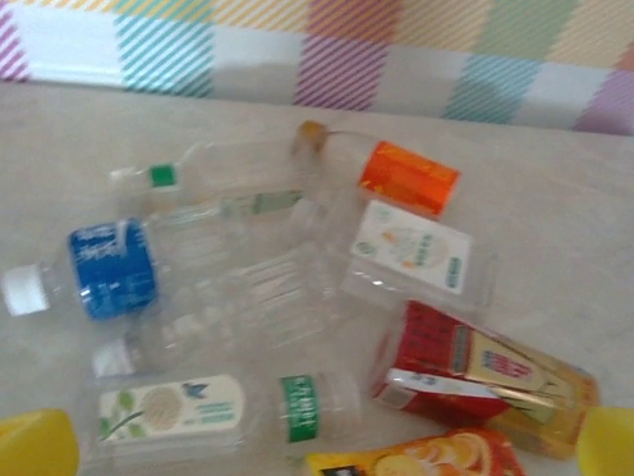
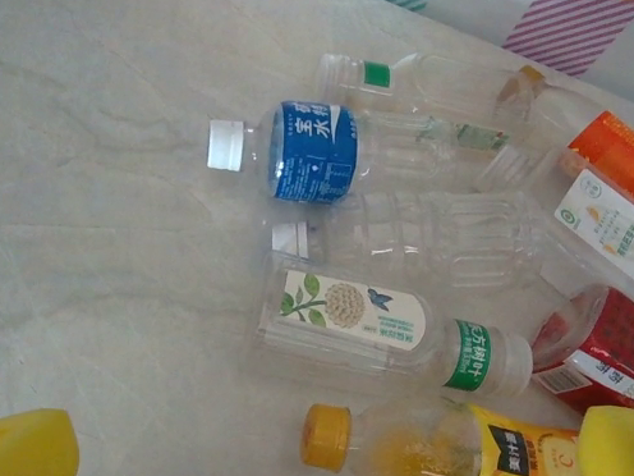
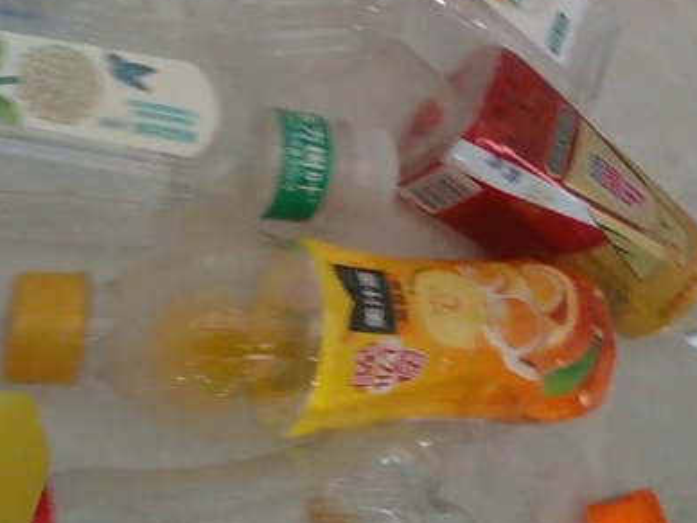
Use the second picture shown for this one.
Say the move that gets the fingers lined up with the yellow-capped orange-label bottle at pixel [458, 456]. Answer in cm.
6.6cm to the right, 12.6cm down
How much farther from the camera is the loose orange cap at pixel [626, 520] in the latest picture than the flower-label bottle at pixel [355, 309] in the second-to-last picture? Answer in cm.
3.9cm
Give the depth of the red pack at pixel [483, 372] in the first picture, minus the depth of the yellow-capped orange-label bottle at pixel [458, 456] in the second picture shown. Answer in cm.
7.2cm
